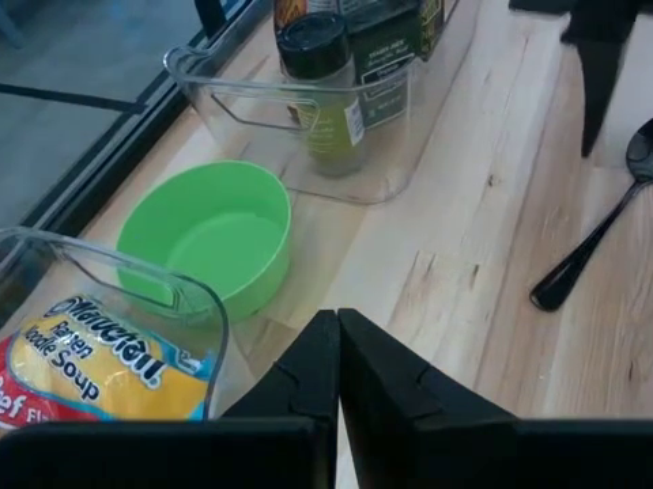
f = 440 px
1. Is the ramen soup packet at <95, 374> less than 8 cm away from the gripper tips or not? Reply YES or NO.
NO
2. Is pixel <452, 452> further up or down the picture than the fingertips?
down
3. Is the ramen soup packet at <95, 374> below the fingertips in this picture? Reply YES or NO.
YES
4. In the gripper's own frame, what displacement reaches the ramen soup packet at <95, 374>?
9.5 cm to the left / 5.5 cm down / 5.5 cm forward
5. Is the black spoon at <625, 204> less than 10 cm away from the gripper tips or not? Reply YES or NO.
NO
